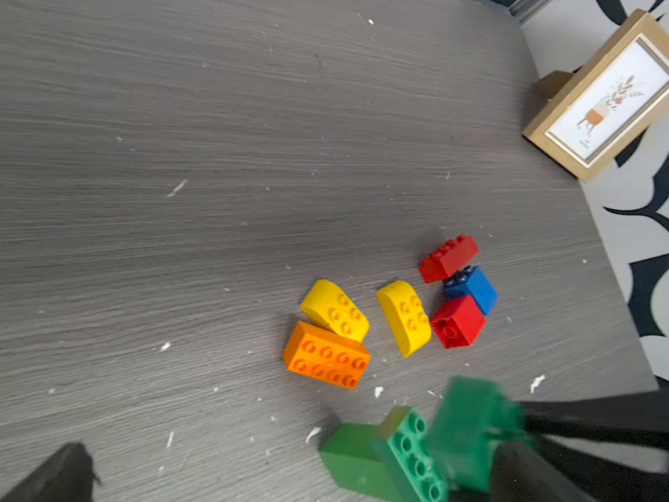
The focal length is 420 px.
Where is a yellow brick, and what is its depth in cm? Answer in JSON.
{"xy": [329, 307], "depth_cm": 35.3}
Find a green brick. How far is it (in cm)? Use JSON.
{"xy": [358, 471], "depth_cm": 29.4}
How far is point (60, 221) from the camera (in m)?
0.292
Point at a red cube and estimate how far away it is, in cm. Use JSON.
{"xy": [457, 323], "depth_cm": 40.3}
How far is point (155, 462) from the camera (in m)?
0.275
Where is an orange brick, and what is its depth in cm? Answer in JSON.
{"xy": [320, 354], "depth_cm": 32.5}
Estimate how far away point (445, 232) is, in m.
0.485
